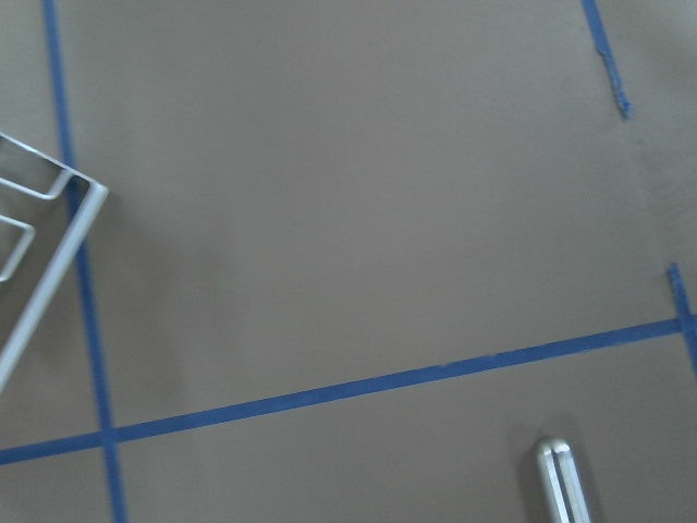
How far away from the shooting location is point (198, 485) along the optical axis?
337 mm

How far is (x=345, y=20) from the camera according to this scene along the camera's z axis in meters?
0.380

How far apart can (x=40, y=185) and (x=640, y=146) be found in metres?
0.433

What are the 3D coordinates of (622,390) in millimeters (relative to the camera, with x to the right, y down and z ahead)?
(180, 83, 334)

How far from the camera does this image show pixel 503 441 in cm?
33.2

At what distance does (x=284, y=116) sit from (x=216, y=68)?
0.214 ft

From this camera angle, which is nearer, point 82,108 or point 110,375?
point 110,375

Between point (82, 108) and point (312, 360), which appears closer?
point (312, 360)

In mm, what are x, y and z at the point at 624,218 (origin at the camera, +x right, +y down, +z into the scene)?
(191, -32, 350)

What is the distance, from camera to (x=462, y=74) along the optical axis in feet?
1.215

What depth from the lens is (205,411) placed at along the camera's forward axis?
13.55 inches

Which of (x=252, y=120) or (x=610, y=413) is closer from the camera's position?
(x=610, y=413)

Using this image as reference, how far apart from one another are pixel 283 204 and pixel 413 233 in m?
0.095

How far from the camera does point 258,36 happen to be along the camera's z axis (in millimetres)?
382

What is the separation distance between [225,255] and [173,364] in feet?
0.273

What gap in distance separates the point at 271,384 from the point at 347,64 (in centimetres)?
23.7

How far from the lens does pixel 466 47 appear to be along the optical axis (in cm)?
37.3

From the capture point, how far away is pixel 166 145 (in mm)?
372

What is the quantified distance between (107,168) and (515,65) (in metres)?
0.308

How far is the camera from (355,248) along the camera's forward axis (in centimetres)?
35.5

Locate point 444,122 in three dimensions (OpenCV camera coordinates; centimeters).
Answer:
(6.9, -10.2, 36.6)
